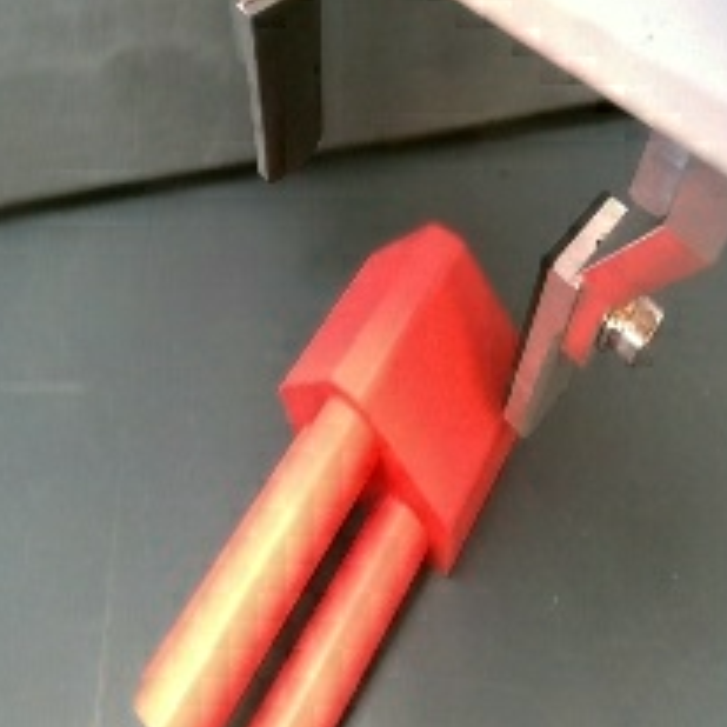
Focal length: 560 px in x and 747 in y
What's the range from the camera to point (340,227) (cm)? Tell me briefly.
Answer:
Point (340,227) is at a depth of 21.3 centimetres.
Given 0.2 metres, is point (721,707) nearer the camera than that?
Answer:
yes
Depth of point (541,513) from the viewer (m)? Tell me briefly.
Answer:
Point (541,513) sits 0.155 metres from the camera.
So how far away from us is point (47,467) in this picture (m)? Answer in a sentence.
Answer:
Seen from the camera, point (47,467) lies at a depth of 0.169 metres.
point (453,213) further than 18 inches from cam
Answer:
no
